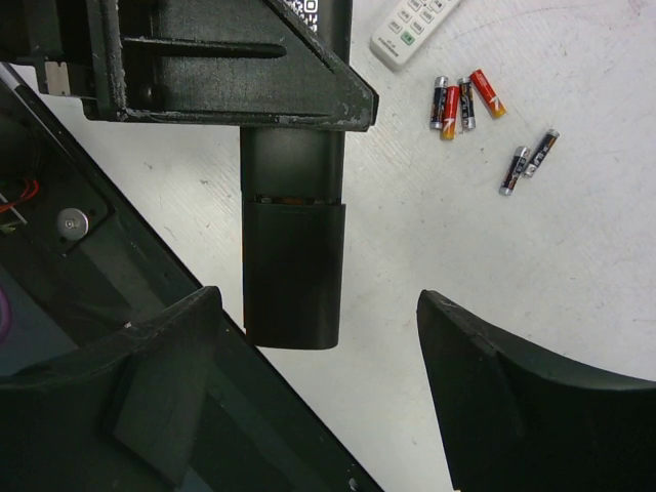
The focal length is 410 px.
1. closer to camera: point (419, 57) or point (533, 418)?
I'd say point (533, 418).
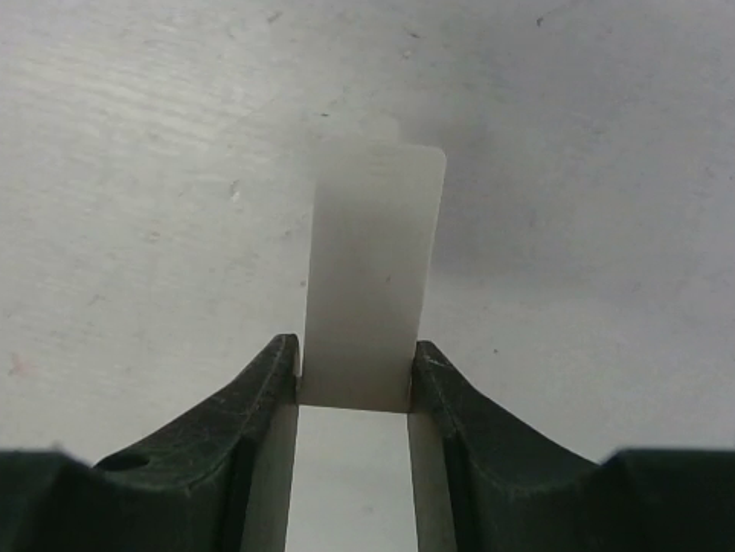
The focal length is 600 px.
2. closer to camera: point (49, 44) or point (195, 385)?
I'd say point (49, 44).
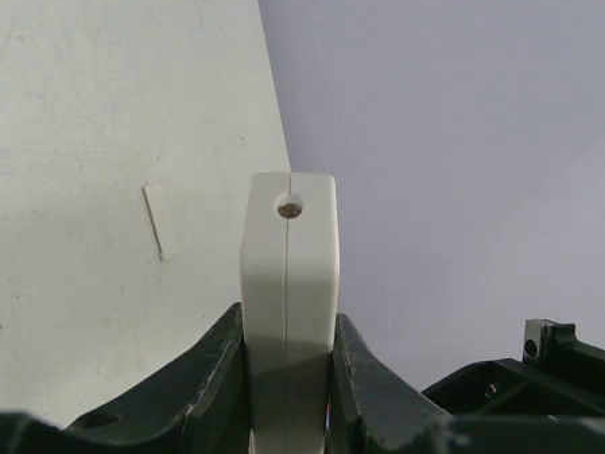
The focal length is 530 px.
3. closer to camera: point (228, 290) or point (99, 278)?
I'd say point (99, 278).
